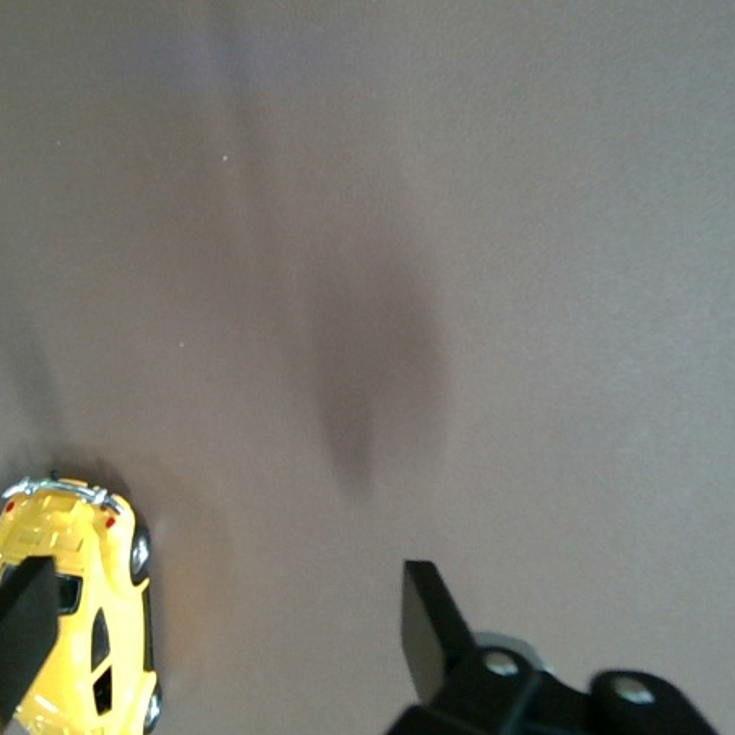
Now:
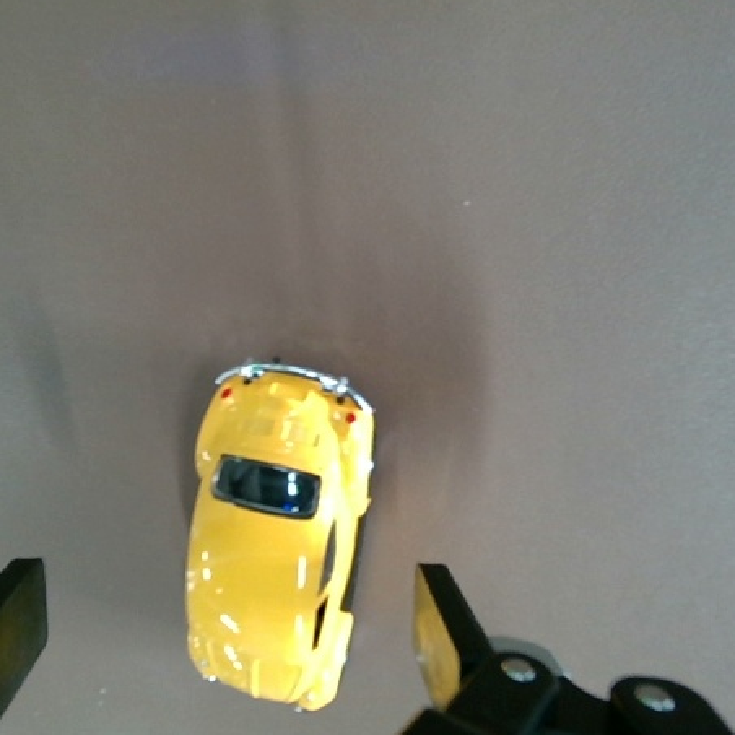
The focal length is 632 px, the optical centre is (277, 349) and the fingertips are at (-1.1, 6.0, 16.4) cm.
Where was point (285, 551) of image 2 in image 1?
[58, 640]
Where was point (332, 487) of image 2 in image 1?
[95, 582]
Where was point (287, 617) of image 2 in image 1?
[69, 692]
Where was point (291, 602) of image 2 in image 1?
[71, 680]
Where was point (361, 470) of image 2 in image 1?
[123, 562]
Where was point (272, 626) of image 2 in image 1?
[61, 700]
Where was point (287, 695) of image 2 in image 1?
out of view
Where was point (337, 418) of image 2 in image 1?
[99, 524]
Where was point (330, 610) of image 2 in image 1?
[123, 675]
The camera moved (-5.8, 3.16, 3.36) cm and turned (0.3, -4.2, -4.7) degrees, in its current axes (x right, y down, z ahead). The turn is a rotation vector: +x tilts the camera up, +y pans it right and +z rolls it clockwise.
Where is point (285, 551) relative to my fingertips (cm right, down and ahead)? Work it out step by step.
In image 1: (58, 640)
Lens distortion: small
Without the rotation = (58, 640) rotated by (-0.3, 4.2, 4.7) degrees = (86, 620)
Shift in x = 86 − 285 = -199 px
Pixels from centre = 86 − 277 = -191 px
Depth = (focal length × move right − pixels from centre × move ahead) / shift = (632 × (-5.8) − (-191) × 3.36) / (-199) = (-3665.6 − (-641.76)) / (-199) = -3023.84 / (-199) = 15.2 cm
Right of the camera = (x − centre x) × depth / focal length = (285 − 277) × 15.2 / 632 = 0.2 cm
Down from the camera = (y − centre y) × depth / focal length = (551 − 349) × 15.2 / 632 = 4.9 cm
Offset = (right, down, depth) − fingertips = (0.2, 4.9, 15.2) − (-1.1, 6.0, 16.4) = (1.3, -1.1, -1.2) cm
If I closed now, would that point be between the fingertips? maybe
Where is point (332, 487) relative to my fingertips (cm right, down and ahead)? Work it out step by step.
In image 1: (95, 582)
Lens distortion: small
Without the rotation = (95, 582) rotated by (-0.3, 4.2, 4.7) degrees = (126, 568)
Shift in x = 126 − 332 = -206 px
Pixels from centre = 126 − 277 = -151 px
Depth = (focal length × move right − pixels from centre × move ahead) / shift = (632 × (-5.8) − (-151) × 3.36) / (-206) = (-3665.6 − (-507.36)) / (-206) = -3158.24 / (-206) = 15.3 cm
Right of the camera = (x − centre x) × depth / focal length = (332 − 277) × 15.3 / 632 = 1.3 cm
Down from the camera = (y − centre y) × depth / focal length = (487 − 349) × 15.3 / 632 = 3.3 cm
Offset = (right, down, depth) − fingertips = (1.3, 3.3, 15.3) − (-1.1, 6.0, 16.4) = (2.4, -2.7, -1.1) cm
If I closed now, would that point be between the fingertips? no
